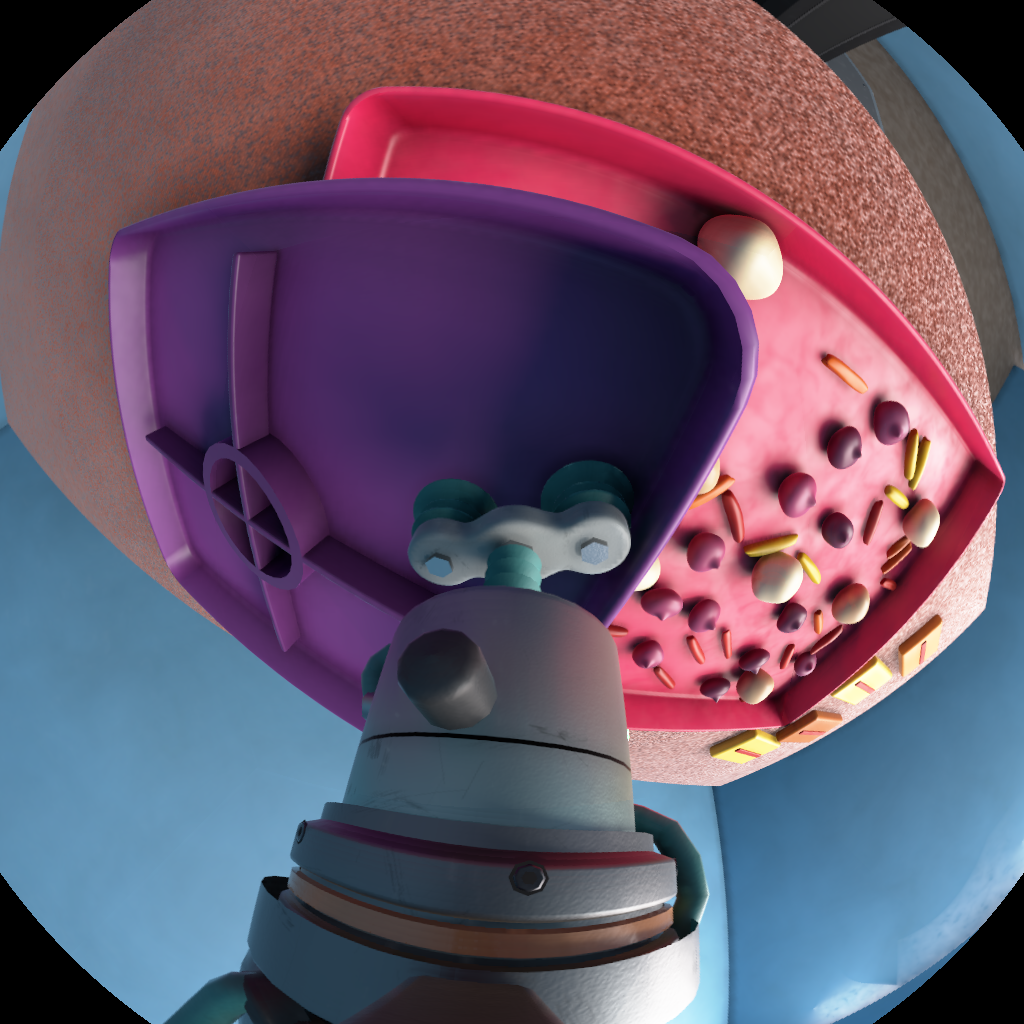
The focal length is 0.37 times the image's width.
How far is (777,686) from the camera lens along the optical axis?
43.5 centimetres

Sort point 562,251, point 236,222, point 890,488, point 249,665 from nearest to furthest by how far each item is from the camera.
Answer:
point 562,251, point 236,222, point 890,488, point 249,665

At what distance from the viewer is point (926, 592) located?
251mm

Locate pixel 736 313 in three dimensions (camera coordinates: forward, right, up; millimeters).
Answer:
(66, 51, 45)

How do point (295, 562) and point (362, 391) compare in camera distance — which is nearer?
point (362, 391)

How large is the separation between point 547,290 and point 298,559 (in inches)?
7.59

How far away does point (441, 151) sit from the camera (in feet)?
0.469

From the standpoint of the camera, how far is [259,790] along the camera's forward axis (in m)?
0.520

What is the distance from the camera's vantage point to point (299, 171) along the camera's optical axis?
14.8 centimetres

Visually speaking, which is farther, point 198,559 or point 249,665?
point 249,665

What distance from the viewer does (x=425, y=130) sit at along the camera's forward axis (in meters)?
0.133

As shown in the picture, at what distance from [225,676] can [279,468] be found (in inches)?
32.29

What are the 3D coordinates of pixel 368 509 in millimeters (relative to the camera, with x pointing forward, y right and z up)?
(193, -77, 1)

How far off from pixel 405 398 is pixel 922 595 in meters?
0.580

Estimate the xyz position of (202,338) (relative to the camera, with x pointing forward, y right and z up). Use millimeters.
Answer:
(177, -212, 119)

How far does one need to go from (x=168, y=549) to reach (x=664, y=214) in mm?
556

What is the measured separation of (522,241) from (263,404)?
165mm

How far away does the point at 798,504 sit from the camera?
22.7 cm

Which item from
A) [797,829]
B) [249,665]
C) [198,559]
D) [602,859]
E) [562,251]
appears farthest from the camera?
[797,829]

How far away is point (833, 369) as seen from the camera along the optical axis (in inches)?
7.24

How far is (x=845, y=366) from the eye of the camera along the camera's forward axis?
17.9cm

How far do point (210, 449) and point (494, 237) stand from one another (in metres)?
0.208

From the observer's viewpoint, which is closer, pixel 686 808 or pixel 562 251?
pixel 562 251
